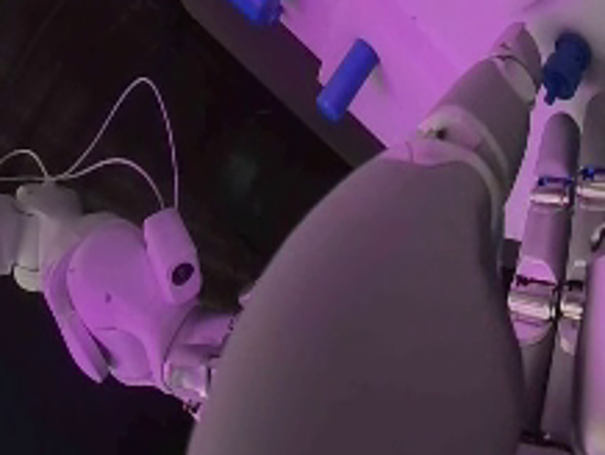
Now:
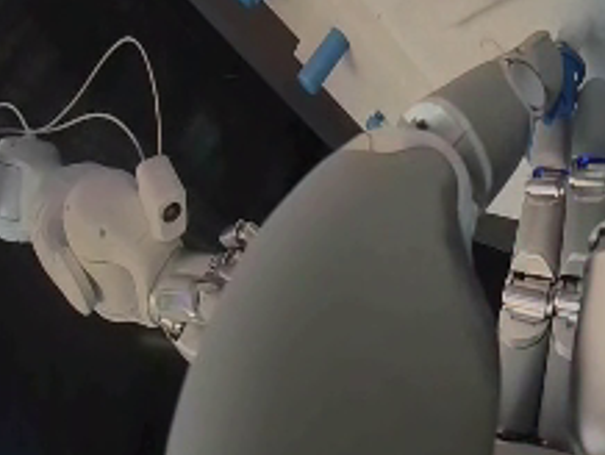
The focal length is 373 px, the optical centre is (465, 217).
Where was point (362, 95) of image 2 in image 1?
[396, 118]
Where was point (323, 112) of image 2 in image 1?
[351, 139]
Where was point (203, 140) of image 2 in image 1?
[238, 178]
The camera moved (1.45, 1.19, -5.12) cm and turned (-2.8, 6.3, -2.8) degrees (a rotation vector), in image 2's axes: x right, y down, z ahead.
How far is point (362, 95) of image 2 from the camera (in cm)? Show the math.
Match in image 1: (396, 118)
Lens distortion: too large to triangulate
Estimated depth ≈ 29.2 cm
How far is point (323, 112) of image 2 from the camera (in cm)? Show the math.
Match in image 1: (351, 139)
Lens distortion: too large to triangulate
Estimated depth ≈ 48.3 cm
